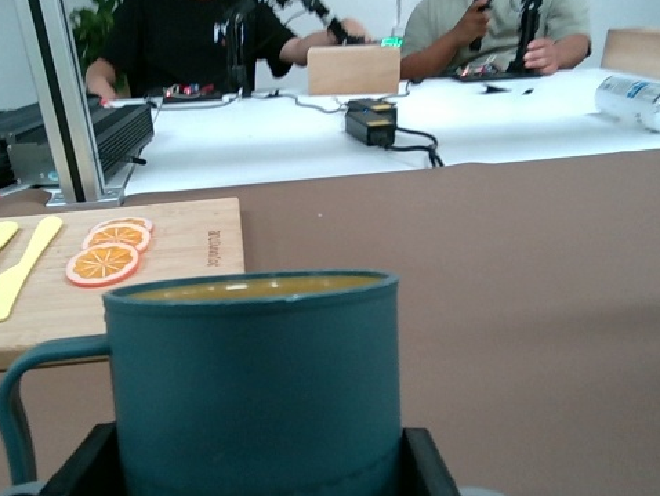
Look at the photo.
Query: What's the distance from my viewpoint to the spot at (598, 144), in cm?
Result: 77.8 cm
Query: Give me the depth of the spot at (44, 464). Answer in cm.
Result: 25.3 cm
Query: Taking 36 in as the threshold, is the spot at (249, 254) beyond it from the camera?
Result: no
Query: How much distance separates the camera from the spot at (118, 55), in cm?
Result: 160.8 cm
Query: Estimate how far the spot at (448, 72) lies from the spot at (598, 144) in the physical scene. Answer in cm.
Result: 70.1 cm
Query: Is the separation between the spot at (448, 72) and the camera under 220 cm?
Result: yes
